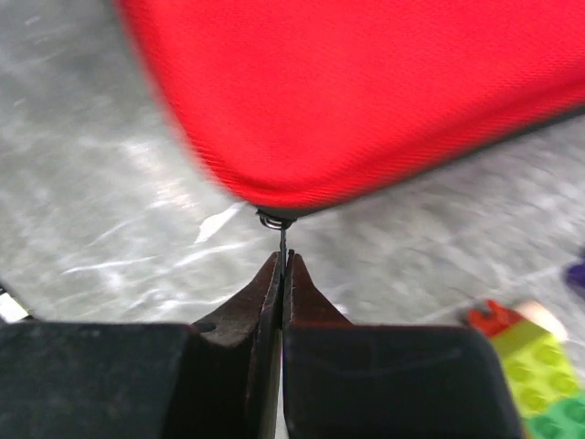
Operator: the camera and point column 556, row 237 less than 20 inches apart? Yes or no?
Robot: Yes.
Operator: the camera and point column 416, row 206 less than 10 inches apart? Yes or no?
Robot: Yes.
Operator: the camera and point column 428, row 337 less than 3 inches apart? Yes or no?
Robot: Yes.
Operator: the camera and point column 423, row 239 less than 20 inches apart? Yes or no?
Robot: Yes.
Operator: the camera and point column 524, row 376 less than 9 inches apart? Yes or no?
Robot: Yes.
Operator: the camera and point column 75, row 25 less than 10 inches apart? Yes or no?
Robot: Yes.
